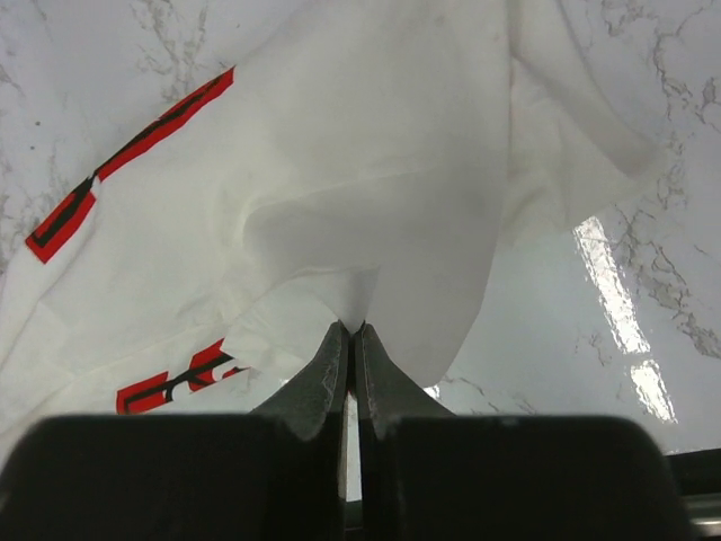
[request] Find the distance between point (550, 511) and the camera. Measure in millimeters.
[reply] ~29 millimeters
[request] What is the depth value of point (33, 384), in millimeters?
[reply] ~397 millimeters
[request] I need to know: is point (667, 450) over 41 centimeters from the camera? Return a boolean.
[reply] False
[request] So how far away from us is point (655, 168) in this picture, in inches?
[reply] ~8.4 inches
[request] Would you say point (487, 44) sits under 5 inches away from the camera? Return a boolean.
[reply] False
